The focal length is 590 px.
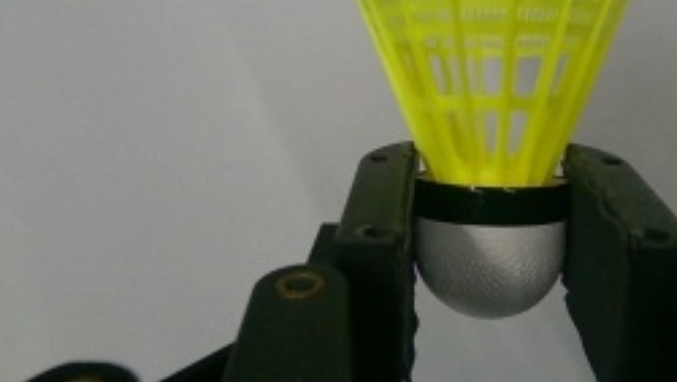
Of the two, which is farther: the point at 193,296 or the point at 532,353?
the point at 193,296

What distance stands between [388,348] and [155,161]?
145 millimetres

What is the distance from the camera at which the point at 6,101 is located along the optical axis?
22.2 cm

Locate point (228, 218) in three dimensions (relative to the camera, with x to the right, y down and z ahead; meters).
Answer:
(-0.033, 0.008, 0.190)

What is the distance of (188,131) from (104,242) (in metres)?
0.043

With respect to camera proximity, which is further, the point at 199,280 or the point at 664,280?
the point at 199,280

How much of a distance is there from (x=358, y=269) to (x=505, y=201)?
23mm

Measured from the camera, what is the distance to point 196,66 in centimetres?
20.4

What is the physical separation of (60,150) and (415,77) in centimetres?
17.1

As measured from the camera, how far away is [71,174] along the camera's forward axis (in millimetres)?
209

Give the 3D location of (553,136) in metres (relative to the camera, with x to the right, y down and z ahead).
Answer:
(0.029, -0.007, 0.076)

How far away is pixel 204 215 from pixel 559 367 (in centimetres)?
11.4

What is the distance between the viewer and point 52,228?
0.207 meters

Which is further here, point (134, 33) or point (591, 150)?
point (134, 33)

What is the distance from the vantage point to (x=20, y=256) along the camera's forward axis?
0.208m

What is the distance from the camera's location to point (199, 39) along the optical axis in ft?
0.677

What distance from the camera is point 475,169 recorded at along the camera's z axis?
7.8 cm

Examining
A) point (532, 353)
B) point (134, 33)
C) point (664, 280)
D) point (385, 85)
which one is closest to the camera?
point (664, 280)

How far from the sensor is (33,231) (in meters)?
0.208

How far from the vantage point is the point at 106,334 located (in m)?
0.193

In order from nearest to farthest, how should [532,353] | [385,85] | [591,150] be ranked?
1. [591,150]
2. [532,353]
3. [385,85]

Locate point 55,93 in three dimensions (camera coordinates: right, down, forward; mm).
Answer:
(-96, -34, 217)
